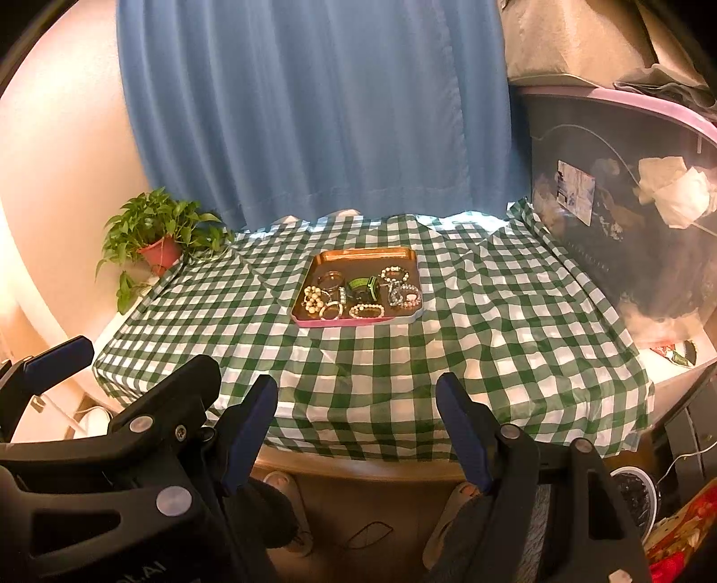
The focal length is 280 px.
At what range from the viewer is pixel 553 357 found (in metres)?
0.362

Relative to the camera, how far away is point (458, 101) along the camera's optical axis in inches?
21.06

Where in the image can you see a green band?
(362,284)

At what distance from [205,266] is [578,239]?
1033 mm

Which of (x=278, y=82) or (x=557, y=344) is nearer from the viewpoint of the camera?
(x=557, y=344)

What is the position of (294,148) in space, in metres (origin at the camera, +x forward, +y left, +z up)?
(0.695, 0.182, 0.453)

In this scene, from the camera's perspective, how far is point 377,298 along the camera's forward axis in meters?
0.540

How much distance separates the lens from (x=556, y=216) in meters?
0.547

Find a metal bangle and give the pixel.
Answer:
(332, 280)

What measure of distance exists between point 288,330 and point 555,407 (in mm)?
475

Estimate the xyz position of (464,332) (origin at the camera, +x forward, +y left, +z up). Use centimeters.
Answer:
(43.6, -17.9, -4.7)

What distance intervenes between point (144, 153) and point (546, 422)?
136.4 cm

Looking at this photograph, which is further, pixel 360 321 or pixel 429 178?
pixel 429 178

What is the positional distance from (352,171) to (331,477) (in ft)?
3.035

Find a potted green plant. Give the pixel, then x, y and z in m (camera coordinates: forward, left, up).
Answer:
(157, 233), at (0.692, 0.640, 0.227)

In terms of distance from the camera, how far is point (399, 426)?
1.136ft

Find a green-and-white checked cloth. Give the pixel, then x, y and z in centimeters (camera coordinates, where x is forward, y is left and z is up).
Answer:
(471, 341), at (41.2, -18.2, -5.9)

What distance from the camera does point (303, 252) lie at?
0.737 m

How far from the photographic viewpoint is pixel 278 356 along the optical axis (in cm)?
46.2

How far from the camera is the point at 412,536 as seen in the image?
55.5cm

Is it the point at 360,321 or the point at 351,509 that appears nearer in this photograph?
the point at 360,321
